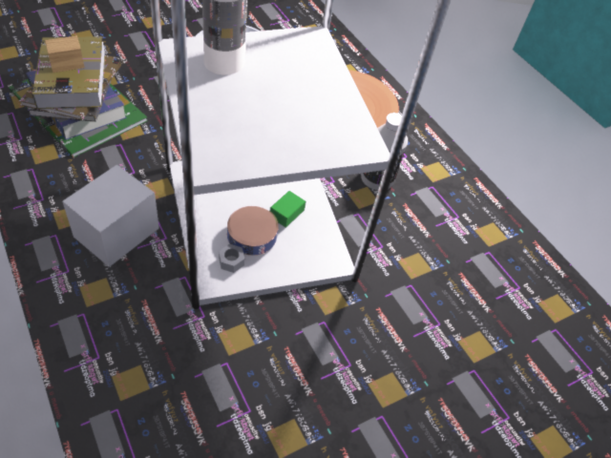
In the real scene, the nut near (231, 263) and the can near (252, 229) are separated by 0.069 m, point to point.
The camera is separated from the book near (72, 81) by 1.079 m.
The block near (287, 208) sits 1.026 m from the camera.
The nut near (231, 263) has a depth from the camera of 0.951 m.
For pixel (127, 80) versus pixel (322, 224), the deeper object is pixel (127, 80).
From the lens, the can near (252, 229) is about 0.980 m away.
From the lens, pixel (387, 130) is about 1.049 m away.
